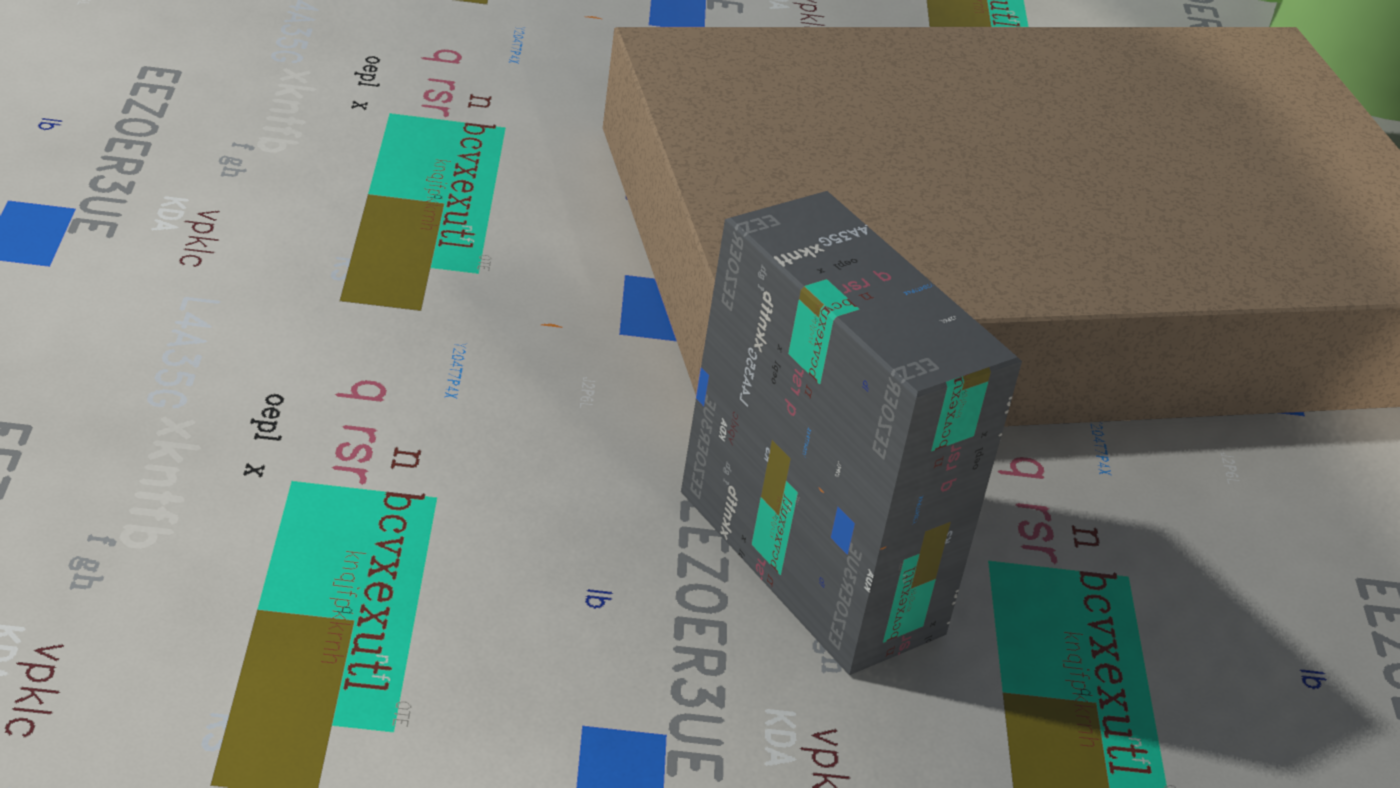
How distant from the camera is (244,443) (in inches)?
20.91

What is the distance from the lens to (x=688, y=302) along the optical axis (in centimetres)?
57.0

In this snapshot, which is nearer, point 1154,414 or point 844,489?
point 844,489

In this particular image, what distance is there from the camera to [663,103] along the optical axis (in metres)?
0.61

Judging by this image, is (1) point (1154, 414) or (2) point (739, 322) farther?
(1) point (1154, 414)

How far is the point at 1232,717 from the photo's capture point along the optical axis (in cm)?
50.1

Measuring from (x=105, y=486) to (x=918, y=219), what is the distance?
0.22 metres

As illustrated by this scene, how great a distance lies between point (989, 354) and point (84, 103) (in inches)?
12.11

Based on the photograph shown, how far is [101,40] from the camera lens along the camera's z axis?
26.20 inches

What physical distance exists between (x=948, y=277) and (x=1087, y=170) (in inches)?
2.90

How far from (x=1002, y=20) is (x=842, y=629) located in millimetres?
322

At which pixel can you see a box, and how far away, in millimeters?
(1049, 197), 597 millimeters

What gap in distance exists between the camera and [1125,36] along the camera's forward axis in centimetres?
67.5

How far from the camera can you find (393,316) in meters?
0.58

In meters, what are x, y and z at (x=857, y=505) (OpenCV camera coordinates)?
(0.034, 0.024, 0.473)

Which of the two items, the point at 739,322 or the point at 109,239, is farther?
the point at 109,239

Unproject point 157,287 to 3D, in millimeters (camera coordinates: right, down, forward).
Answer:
(-141, -28, 574)

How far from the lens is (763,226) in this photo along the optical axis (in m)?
0.48
